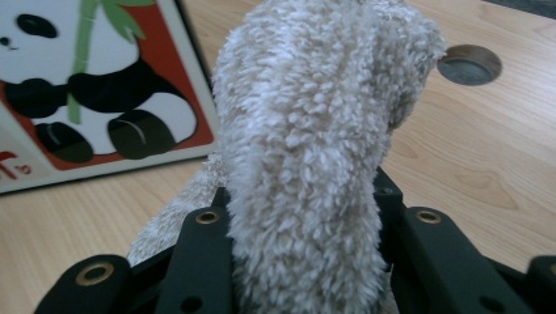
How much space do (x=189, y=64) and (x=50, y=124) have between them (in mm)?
124

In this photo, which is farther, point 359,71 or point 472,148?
point 472,148

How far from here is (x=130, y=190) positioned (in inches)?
9.59

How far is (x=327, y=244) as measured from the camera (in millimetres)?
65

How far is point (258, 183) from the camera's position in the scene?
0.067 meters

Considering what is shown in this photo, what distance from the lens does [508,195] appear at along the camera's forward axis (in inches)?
7.24

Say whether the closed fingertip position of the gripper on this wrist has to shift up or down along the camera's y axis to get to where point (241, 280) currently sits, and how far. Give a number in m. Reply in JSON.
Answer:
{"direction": "down", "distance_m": 0.021}

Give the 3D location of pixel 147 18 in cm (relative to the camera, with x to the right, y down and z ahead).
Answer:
(-7.9, -8.5, 17.4)

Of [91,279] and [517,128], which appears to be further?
[517,128]

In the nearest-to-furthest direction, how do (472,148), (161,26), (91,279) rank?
(91,279) → (161,26) → (472,148)

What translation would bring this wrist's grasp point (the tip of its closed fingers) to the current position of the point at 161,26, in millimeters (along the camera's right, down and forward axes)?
(-81, -88, 64)

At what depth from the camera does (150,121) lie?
21.7cm

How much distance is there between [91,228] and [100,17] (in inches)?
6.38

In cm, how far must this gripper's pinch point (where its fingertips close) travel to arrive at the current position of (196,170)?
15.0

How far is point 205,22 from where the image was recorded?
347 mm

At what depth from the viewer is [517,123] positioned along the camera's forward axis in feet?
0.679

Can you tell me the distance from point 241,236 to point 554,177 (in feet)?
0.728

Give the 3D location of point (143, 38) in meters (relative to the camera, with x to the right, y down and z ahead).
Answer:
(-0.085, -0.076, 0.181)

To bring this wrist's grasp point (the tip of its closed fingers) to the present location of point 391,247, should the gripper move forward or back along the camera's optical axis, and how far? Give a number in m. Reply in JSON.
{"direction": "back", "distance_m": 0.034}

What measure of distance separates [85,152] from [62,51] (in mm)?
85

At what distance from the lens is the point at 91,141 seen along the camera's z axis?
22.8cm

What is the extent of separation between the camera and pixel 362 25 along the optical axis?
0.076m

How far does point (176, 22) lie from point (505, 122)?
0.241 meters

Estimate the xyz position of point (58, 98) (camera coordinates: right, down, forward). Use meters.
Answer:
(-0.158, -0.042, 0.205)

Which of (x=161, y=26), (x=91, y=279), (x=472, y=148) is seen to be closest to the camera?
(x=91, y=279)

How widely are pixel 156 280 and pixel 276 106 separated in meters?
0.051
